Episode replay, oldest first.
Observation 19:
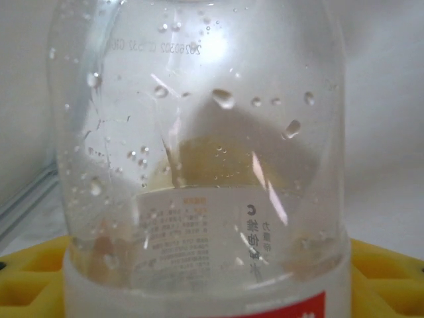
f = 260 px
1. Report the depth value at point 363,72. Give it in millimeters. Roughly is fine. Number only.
486
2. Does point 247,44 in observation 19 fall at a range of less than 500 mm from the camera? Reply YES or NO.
YES
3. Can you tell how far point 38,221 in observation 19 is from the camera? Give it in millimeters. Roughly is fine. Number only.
514
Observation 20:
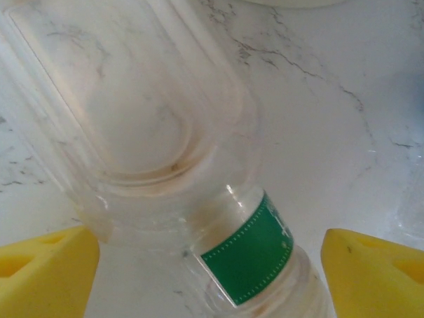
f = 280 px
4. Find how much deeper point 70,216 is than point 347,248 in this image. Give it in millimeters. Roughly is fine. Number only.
28
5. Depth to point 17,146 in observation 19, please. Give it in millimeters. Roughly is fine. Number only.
472
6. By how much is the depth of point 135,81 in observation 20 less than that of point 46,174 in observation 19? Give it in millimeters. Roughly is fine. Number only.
498
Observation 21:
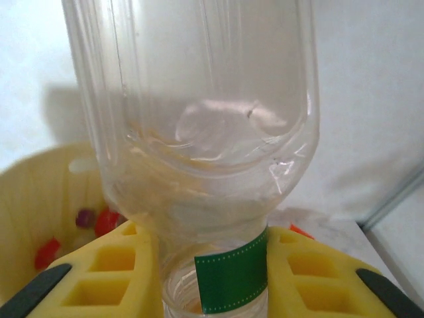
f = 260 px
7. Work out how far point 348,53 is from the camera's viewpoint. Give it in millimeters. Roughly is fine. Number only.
448
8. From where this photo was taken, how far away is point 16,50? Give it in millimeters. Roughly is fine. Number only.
356
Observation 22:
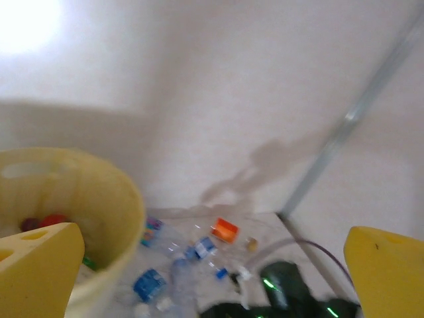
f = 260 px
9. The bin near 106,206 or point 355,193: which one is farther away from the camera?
point 355,193
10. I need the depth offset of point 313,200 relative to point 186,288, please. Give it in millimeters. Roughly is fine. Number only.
333
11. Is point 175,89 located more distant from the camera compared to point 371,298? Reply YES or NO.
YES
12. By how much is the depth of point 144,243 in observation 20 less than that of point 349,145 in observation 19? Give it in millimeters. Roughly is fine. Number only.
458
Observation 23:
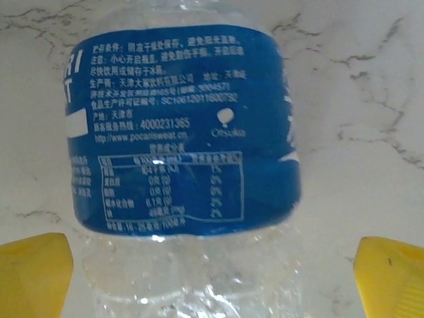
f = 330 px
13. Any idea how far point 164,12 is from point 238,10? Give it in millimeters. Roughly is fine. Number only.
62
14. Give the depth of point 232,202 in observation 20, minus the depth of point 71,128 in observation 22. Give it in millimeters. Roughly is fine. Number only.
-387
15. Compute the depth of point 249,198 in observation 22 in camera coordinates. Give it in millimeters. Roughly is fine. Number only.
926
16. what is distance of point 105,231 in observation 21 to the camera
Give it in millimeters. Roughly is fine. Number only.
403
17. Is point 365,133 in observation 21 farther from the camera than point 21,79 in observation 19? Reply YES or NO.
YES
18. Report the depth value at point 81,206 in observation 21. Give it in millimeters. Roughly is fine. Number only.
415
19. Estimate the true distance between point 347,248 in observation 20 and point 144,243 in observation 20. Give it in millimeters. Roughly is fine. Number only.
76
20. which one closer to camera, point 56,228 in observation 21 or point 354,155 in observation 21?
point 56,228 in observation 21
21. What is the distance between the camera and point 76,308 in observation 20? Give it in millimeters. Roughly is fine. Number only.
82
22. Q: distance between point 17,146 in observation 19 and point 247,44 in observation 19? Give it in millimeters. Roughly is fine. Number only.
456
